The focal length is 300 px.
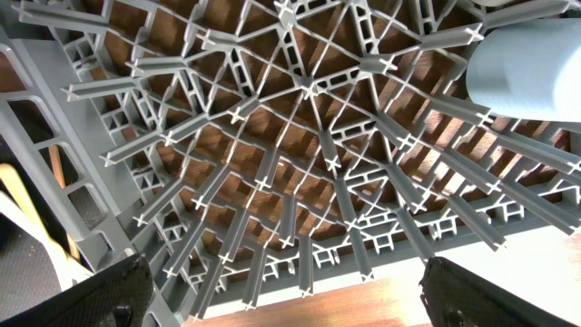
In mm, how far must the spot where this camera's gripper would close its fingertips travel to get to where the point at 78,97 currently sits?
211

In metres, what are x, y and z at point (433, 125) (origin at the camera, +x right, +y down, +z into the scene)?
(0.143, -0.036, 0.289)

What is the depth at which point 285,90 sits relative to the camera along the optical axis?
0.892ft

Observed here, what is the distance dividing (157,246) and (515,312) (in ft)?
1.110

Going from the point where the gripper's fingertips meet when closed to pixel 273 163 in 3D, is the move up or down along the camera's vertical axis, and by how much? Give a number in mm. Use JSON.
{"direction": "up", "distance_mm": 35}

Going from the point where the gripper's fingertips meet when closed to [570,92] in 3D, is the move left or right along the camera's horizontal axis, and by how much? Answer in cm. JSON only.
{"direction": "right", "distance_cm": 17.1}

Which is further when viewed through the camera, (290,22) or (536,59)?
(290,22)

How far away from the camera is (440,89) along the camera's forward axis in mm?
268

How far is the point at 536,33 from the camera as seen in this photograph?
197 millimetres

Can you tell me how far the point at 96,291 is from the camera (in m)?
0.068

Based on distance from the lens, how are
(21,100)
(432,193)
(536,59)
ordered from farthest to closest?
(432,193) > (21,100) > (536,59)

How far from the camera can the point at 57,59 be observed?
0.262 metres

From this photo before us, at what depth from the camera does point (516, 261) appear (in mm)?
343

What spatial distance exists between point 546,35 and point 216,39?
0.218 meters

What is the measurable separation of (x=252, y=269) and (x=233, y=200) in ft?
0.253

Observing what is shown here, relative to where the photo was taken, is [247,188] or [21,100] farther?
[247,188]

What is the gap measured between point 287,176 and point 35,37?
0.254m

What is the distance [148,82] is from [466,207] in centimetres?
32.8

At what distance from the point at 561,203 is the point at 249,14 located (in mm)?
366

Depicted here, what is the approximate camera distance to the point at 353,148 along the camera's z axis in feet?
0.959

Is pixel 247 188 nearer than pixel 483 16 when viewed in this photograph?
No

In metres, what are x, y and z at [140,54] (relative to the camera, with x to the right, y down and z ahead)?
(-0.135, -0.099, 0.267)

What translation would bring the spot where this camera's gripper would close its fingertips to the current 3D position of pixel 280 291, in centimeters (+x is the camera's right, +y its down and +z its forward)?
(-0.8, 11.0, 23.7)

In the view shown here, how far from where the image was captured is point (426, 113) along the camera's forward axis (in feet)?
0.904

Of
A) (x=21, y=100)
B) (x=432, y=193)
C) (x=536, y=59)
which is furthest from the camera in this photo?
(x=432, y=193)

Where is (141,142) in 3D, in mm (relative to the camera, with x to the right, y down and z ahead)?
(-133, -19, 265)

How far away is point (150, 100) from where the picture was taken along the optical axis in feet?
0.930
